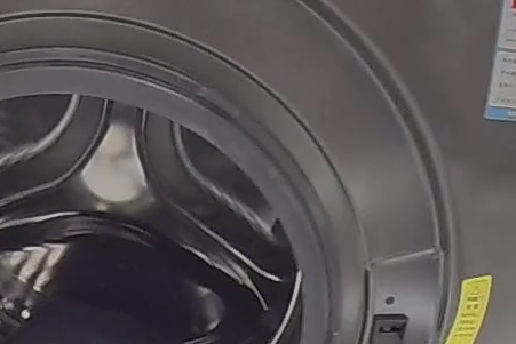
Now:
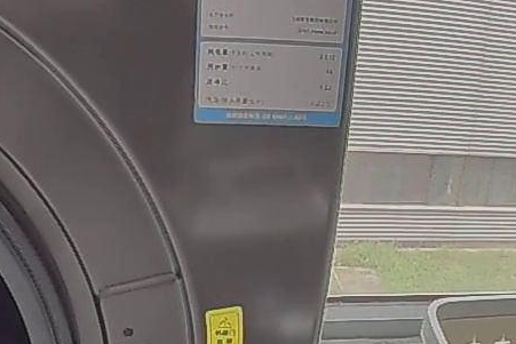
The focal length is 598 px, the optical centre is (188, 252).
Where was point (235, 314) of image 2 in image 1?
[485, 283]
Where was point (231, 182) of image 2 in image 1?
[502, 170]
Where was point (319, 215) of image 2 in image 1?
out of view
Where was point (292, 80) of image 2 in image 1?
out of view
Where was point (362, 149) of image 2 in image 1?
hidden
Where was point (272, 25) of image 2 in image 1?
out of view
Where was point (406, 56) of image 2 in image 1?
hidden
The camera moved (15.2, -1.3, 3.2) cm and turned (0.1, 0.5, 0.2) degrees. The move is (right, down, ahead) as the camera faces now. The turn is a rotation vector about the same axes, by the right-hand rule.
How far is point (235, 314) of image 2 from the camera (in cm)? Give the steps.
Match in image 1: (485, 283)
Lens distortion: too large to triangulate
Depth by eye ≈ 30.9 cm
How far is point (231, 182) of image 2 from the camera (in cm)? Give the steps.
Match in image 1: (502, 170)
Lens distortion: too large to triangulate
Depth by eye ≈ 27.8 cm
